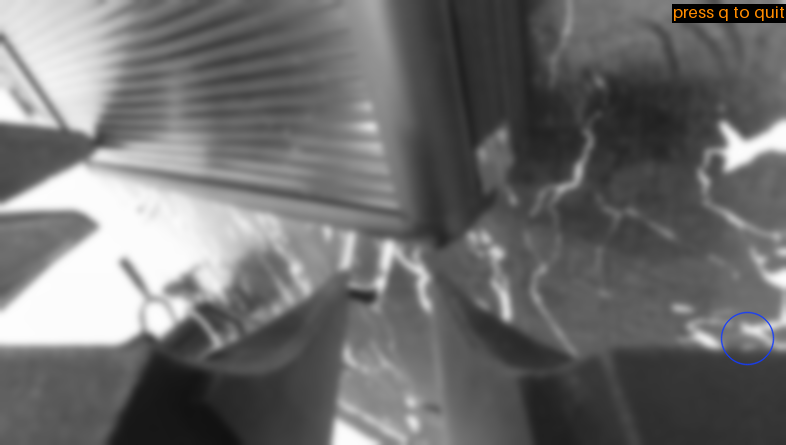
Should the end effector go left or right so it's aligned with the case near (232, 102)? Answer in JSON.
{"result": "left"}
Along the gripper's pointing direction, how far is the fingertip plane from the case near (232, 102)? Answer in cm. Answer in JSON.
{"result_cm": 3.0}
